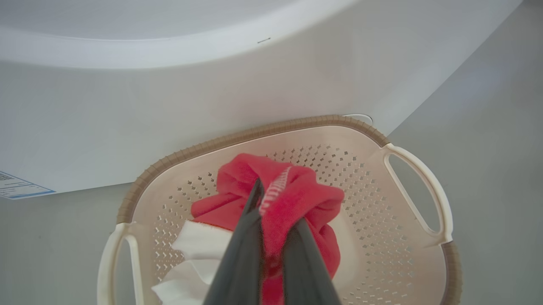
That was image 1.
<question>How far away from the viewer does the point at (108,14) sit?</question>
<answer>5.5 in</answer>
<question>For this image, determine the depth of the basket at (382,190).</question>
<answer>10.2 in</answer>
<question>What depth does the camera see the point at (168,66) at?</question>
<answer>7.4 in</answer>
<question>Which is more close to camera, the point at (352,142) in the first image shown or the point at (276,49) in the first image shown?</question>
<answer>the point at (276,49) in the first image shown</answer>
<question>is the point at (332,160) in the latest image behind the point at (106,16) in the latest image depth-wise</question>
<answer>yes</answer>
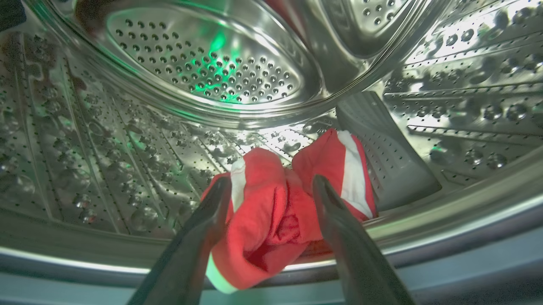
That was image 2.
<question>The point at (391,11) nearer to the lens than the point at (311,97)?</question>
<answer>yes</answer>
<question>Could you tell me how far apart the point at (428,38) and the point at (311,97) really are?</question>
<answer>6.0 in</answer>
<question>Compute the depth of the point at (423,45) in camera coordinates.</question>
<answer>8.9 in</answer>
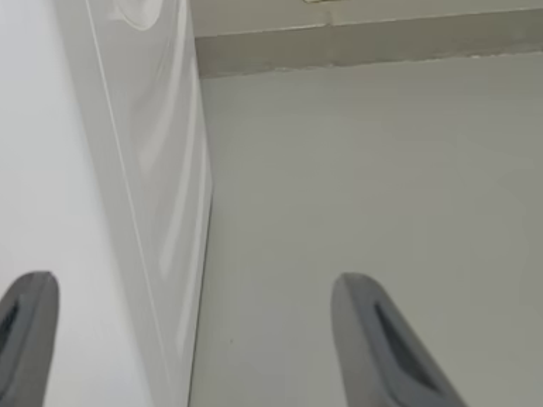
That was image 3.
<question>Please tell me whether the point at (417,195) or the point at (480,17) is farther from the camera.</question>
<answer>the point at (480,17)</answer>
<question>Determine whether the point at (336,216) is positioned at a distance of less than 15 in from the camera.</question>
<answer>no</answer>
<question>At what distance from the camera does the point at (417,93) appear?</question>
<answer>42.7 in</answer>
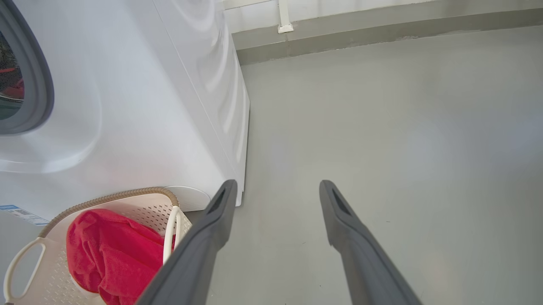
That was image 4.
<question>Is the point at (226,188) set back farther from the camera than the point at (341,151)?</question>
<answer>no</answer>
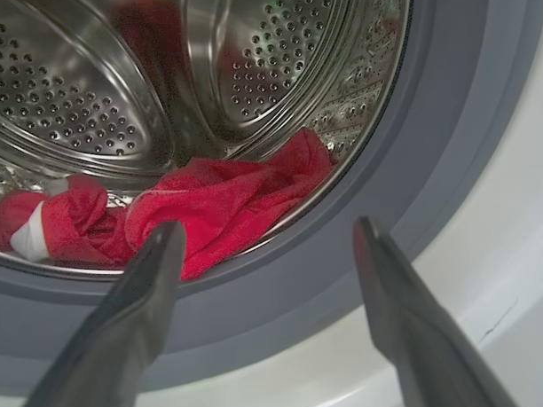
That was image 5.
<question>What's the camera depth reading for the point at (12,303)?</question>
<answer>9.5 in</answer>
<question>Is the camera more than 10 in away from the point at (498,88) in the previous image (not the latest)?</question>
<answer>yes</answer>
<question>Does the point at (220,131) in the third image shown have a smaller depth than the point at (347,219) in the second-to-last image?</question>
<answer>no</answer>
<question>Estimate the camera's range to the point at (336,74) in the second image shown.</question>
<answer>11.3 in</answer>
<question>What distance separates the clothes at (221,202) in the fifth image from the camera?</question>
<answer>10.6 in</answer>
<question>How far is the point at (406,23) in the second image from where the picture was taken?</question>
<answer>9.1 in</answer>
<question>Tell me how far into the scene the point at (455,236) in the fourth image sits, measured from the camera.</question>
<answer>15.3 in</answer>
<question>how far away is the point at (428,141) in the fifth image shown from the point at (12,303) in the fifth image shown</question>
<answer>9.4 in</answer>
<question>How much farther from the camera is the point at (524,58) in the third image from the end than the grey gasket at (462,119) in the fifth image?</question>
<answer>37.9 in</answer>
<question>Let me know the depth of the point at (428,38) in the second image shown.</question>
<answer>8.7 in</answer>
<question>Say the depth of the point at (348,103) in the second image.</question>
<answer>10.0 in</answer>
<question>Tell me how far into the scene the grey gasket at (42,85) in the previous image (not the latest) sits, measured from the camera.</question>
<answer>9.9 in</answer>
